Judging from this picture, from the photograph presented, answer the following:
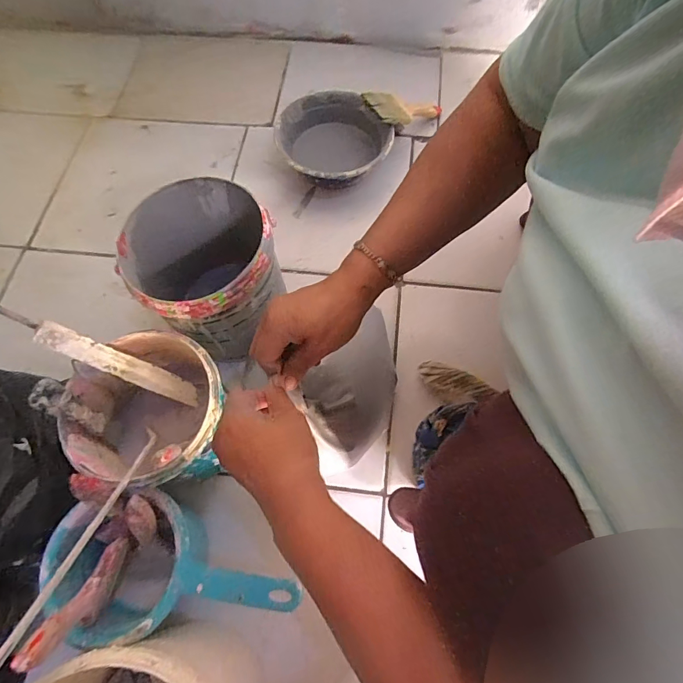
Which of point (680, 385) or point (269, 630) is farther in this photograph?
point (269, 630)

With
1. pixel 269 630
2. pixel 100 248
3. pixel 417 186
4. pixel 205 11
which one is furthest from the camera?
pixel 205 11

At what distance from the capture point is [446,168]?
36.0cm

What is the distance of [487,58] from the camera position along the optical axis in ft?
2.811

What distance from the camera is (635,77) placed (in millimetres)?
210

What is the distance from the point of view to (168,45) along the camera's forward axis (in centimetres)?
88.2

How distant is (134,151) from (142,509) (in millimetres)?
662

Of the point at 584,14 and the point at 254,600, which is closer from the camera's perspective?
the point at 584,14

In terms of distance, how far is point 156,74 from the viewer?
87.6cm

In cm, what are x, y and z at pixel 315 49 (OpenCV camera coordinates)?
(-5.6, -61.7, 87.0)

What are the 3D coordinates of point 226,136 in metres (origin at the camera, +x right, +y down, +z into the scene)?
(-0.217, -0.386, 0.775)

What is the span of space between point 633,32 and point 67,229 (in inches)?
31.25

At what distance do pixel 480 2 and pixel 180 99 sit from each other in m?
0.653

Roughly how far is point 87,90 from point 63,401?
2.387 feet

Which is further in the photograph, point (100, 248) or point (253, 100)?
point (253, 100)

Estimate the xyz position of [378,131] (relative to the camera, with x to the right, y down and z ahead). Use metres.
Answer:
(0.070, -0.401, 0.786)

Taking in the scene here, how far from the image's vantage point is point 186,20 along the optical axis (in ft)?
2.992

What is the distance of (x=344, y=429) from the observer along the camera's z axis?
0.453 metres

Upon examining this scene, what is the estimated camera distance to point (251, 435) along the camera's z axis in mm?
317

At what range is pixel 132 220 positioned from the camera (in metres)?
0.507

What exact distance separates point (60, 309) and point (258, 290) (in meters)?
0.364

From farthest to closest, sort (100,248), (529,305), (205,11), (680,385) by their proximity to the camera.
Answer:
1. (205,11)
2. (100,248)
3. (529,305)
4. (680,385)

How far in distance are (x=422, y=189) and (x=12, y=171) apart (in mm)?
790
